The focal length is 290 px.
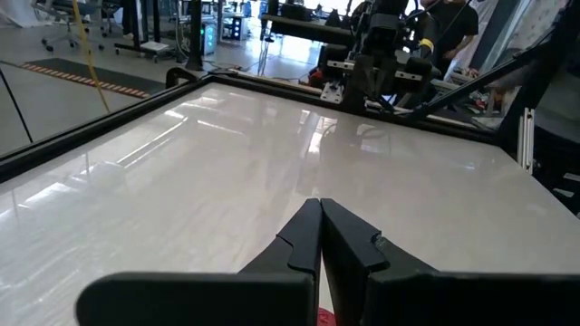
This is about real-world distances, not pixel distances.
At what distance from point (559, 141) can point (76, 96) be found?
3.25 m

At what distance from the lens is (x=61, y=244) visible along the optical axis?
25.3cm

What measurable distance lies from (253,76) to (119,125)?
1.391 ft

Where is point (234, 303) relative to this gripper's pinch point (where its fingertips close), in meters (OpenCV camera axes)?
(-0.017, -0.002, -0.074)

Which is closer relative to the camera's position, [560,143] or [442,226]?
[442,226]

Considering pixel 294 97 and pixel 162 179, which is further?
pixel 294 97

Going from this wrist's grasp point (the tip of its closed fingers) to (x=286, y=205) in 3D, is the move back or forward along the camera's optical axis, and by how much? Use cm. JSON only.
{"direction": "forward", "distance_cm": 24.6}

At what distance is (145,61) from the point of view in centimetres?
395.7

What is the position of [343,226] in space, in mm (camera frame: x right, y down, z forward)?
(14, 17, 82)

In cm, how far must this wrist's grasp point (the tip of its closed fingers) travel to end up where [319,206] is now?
1.3

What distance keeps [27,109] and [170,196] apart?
2757mm

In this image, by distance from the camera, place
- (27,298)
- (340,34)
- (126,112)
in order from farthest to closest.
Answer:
(340,34) → (126,112) → (27,298)

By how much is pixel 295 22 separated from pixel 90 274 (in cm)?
123.5

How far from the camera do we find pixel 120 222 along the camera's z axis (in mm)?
287

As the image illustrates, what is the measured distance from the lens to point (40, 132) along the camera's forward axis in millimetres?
2005

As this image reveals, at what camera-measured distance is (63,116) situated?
2253mm

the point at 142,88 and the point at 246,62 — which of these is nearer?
the point at 142,88

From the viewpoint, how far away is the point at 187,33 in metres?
4.53

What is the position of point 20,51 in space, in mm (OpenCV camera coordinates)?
(-3134, -1325, 3357)

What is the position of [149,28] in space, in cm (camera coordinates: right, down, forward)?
(-219.3, -210.7, 445.8)

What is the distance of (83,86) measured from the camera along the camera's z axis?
9.306 feet

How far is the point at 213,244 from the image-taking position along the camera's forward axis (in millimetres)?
282

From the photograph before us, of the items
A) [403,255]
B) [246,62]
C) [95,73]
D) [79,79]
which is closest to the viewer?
[403,255]

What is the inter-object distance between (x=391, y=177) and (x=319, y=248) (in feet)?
1.37

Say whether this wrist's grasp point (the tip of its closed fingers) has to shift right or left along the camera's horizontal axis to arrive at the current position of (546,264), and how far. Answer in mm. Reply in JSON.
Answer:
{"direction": "right", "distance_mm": 287}

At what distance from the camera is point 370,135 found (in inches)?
23.87

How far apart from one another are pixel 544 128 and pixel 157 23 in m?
4.92
